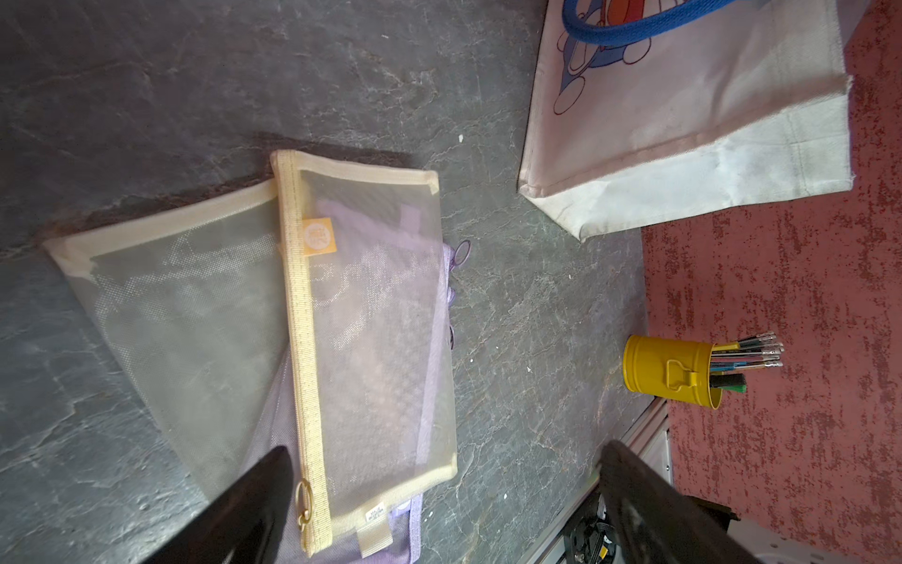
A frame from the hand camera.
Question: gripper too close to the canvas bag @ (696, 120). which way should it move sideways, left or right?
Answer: left

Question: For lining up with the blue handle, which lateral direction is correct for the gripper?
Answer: right

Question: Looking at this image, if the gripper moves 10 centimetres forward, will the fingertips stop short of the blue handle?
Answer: yes

